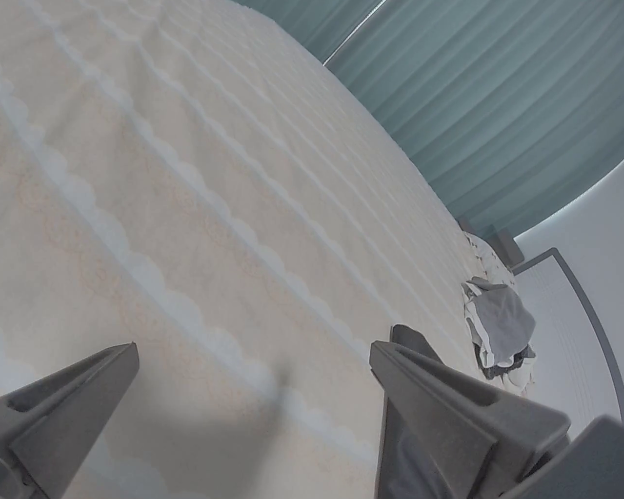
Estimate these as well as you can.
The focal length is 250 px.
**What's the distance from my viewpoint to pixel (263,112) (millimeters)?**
295 mm, roughly.

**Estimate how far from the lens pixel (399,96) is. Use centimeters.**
That's 134.8 cm.

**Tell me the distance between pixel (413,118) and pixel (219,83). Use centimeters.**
Approximately 148.6 cm.

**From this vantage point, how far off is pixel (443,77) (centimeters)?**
Pixel (443,77) sits about 122.2 cm away.

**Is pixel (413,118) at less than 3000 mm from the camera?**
Yes.

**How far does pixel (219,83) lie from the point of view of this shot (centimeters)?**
That's 25.5 cm.

